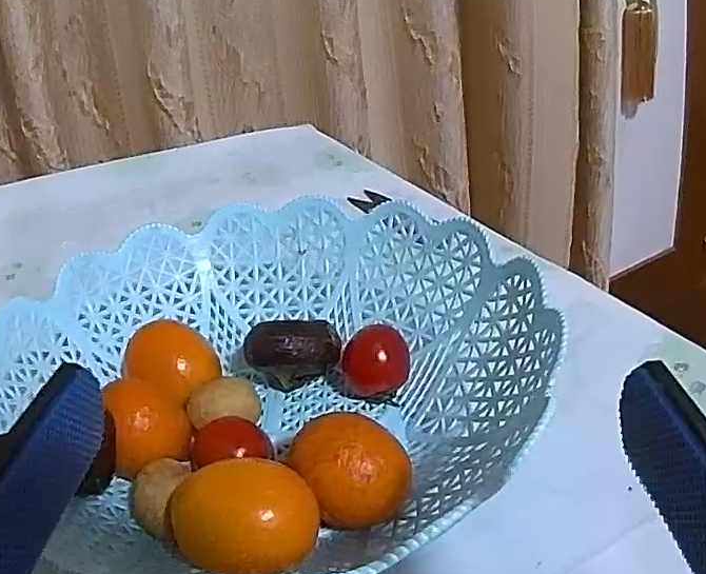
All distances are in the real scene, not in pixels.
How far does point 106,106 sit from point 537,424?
74.2 cm

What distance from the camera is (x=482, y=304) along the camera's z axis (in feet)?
0.829

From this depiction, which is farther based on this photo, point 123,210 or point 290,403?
point 123,210

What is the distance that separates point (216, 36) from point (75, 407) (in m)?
0.768

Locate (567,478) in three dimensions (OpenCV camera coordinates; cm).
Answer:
(7.5, 7.0, 21.5)

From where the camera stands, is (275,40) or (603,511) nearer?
(603,511)

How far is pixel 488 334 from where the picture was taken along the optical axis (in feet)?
0.803

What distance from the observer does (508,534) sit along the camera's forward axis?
0.199 metres

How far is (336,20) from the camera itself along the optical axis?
0.759m

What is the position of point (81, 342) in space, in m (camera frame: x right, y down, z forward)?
(-0.118, 0.027, 0.265)

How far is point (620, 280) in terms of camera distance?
55.90 inches

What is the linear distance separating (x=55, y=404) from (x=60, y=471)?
1.1 cm

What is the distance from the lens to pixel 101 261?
283mm

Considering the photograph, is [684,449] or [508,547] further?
[508,547]

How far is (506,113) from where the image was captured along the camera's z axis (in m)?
0.896

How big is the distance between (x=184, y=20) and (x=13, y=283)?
40.6cm

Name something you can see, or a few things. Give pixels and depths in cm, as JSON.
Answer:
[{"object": "blue basket", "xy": [448, 279], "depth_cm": 27.2}, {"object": "dark fruit", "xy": [292, 342], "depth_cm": 25.5}]

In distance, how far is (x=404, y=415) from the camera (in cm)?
25.2
